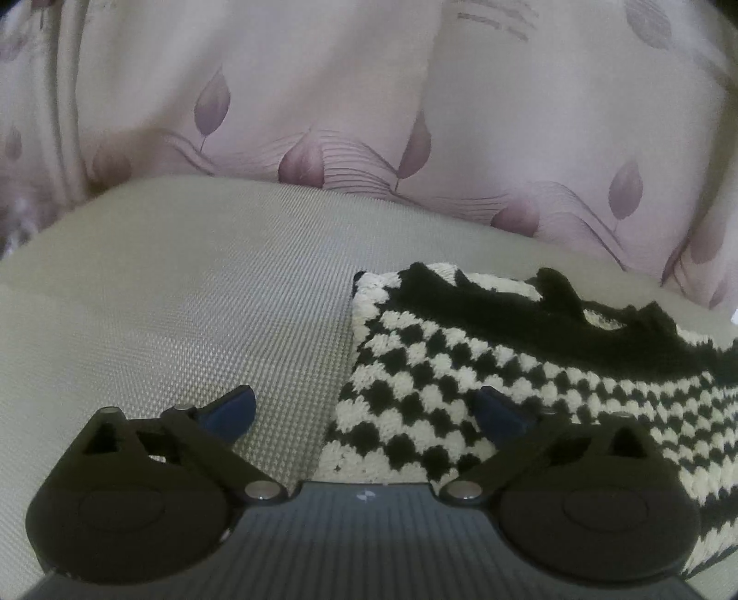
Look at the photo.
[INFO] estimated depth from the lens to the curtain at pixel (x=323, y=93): 31cm
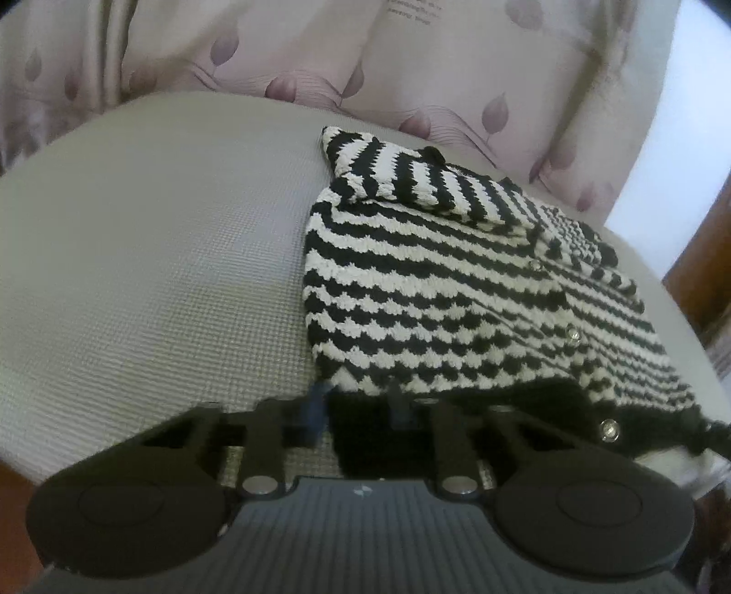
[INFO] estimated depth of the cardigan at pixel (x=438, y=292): 23cm
